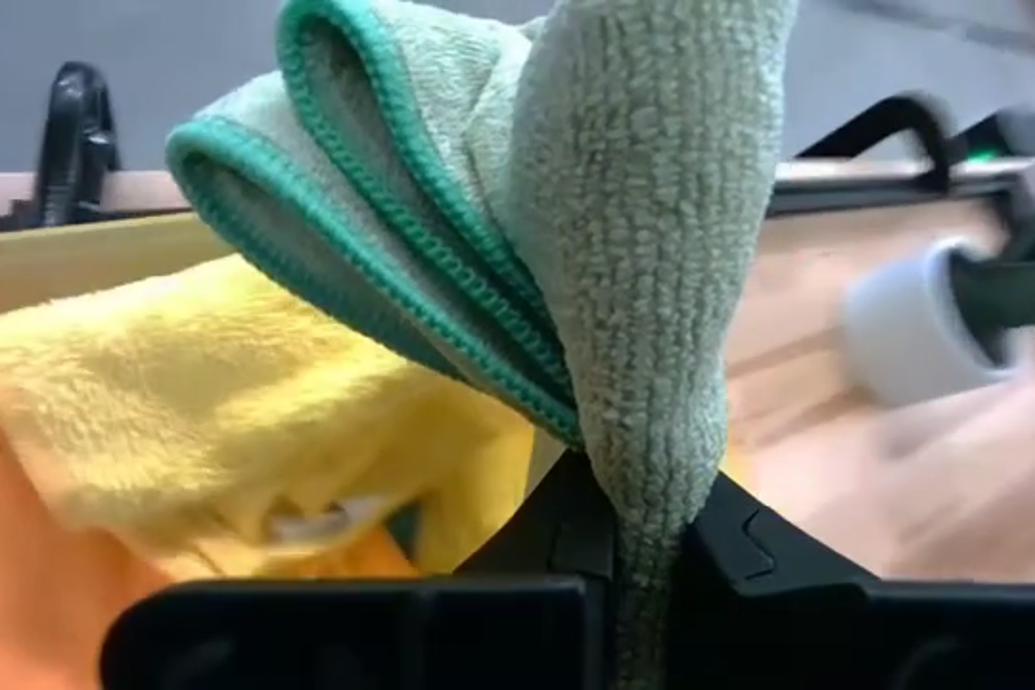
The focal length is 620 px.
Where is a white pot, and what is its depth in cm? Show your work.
Pixel: (917, 361)
Endpoints: (896, 261), (953, 393)
Apparent size = √((953 − 896)² + (393 − 261)²) = 144 px
Real size ≈ 9.3 cm
Distance = focal length × real size ÷ apparent size = 620 × 9.3 ÷ 144 = 40.0 cm
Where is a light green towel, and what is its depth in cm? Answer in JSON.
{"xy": [418, 213], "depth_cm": 8.8}
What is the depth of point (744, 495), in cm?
7.7
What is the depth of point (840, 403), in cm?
41.5
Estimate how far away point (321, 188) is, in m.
0.09
